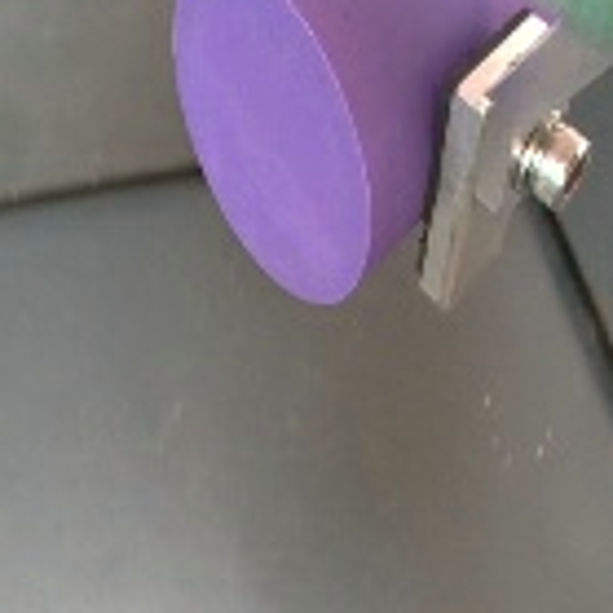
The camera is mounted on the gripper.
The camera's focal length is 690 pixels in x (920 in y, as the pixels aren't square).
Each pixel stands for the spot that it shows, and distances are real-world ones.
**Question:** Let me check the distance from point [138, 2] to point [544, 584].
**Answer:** Just about 23.6 centimeters.

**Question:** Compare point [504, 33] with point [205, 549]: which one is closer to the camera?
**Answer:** Point [504, 33] is the nearer one.

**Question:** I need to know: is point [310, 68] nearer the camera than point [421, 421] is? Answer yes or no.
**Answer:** yes

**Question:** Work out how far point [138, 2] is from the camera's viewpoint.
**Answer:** Depth: 29.3 centimeters.

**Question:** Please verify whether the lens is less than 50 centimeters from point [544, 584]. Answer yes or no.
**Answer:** yes

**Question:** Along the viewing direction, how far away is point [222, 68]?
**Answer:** Depth: 13.2 centimeters.

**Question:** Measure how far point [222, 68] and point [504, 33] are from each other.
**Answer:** Close to 5.2 centimeters.

